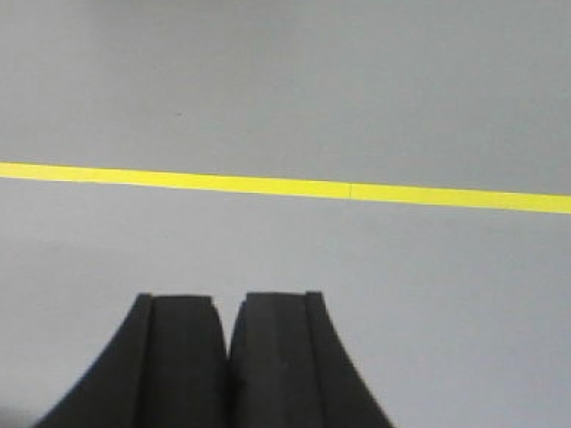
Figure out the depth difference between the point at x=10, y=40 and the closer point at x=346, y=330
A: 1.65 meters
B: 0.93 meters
B: 0.93 meters
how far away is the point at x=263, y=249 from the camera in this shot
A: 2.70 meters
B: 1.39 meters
B: 1.39 meters
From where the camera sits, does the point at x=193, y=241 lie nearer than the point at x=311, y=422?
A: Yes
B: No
B: No
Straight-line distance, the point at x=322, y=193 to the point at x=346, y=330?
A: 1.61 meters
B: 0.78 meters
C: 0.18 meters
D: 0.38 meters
D: 0.38 meters
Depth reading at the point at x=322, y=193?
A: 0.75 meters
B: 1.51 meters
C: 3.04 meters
B: 1.51 meters
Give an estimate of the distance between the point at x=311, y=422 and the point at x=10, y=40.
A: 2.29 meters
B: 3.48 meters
A: 2.29 meters
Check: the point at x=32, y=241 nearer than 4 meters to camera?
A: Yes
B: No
A: Yes
